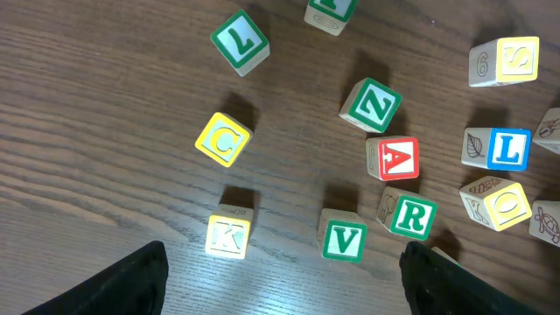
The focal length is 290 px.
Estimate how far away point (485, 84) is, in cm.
21.4
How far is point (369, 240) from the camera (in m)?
0.242
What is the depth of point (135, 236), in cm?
23.8
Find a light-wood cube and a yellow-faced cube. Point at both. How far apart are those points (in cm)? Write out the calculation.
Light-wood cube: pixel (493, 196), depth ≈ 20.9 cm
Yellow-faced cube: pixel (224, 138), depth ≈ 20.0 cm
Gap in the image plane ≈ 20.1 cm
Depth gap = 20.9 − 20.0 = 0.9 cm
Distance = √(gap in the image plane² + depth gap²) = √(20.1² + 0.9²) = 20.1 cm
